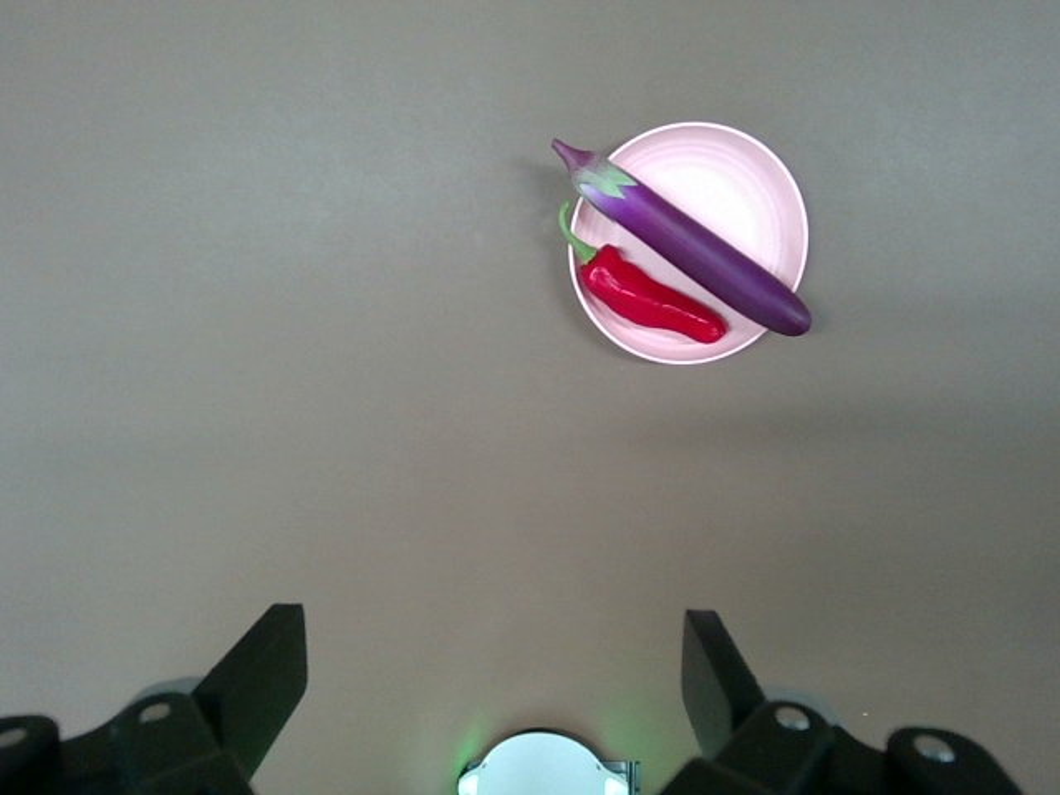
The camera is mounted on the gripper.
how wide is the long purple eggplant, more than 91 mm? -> No.
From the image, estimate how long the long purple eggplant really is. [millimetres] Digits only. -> 249
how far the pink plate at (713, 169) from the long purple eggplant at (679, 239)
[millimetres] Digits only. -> 84
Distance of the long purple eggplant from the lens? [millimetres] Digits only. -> 506
